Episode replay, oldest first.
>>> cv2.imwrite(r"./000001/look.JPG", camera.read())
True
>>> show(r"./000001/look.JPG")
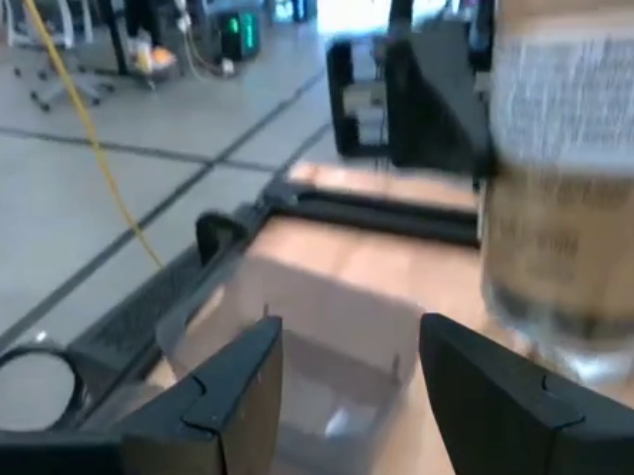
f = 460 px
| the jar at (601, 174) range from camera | 10.6 centimetres |
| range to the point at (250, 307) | 47.4 centimetres |
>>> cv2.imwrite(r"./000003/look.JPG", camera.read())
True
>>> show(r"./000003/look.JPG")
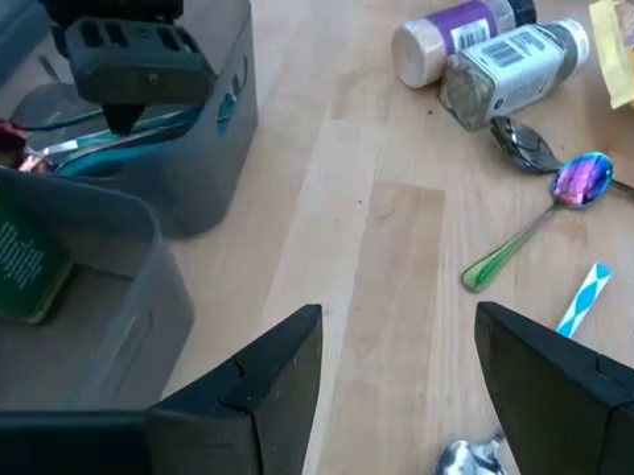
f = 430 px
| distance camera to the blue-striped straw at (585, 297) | 22.8 centimetres |
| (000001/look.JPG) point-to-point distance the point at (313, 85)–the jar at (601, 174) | 428.0 centimetres |
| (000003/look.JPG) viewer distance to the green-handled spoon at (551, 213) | 26.5 centimetres |
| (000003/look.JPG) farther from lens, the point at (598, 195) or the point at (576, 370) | The point at (598, 195) |
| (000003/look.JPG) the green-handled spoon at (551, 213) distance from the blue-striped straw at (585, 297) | 6.3 centimetres |
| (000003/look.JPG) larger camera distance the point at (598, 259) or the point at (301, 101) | The point at (301, 101) |
